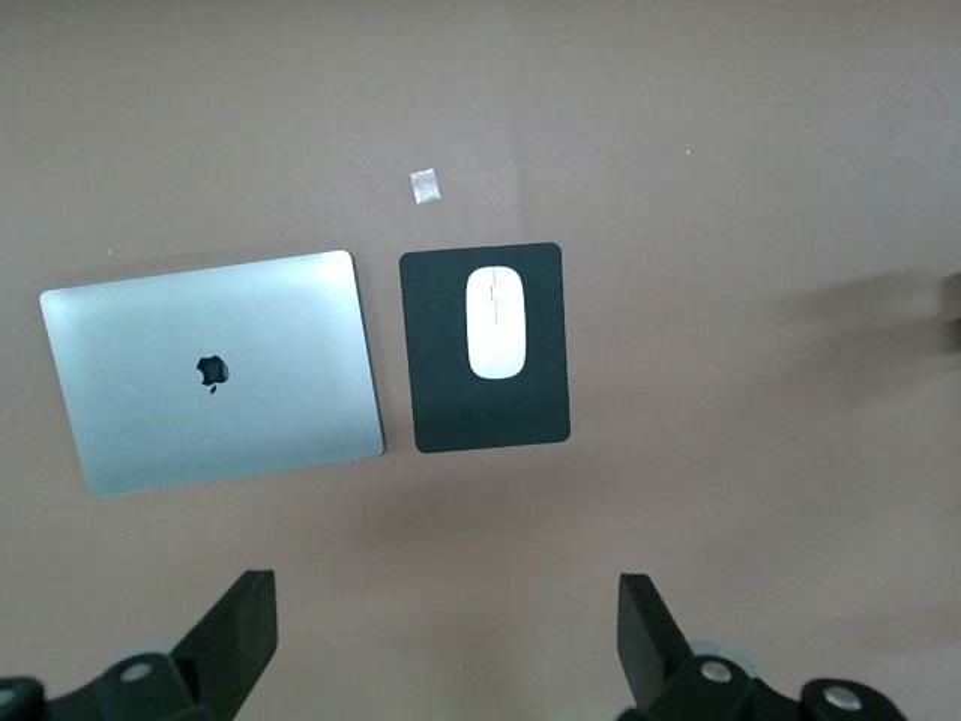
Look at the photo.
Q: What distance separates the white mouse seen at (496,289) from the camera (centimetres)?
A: The camera is 58.8 centimetres from the white mouse seen at (496,289).
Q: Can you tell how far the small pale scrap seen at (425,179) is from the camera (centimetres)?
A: Close to 56.9 centimetres.
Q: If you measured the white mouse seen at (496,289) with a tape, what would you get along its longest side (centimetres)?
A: Roughly 11.5 centimetres.
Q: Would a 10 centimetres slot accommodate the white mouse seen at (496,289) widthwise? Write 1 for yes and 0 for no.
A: 1
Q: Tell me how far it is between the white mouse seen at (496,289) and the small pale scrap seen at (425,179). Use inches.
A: Approximately 5.0 inches.
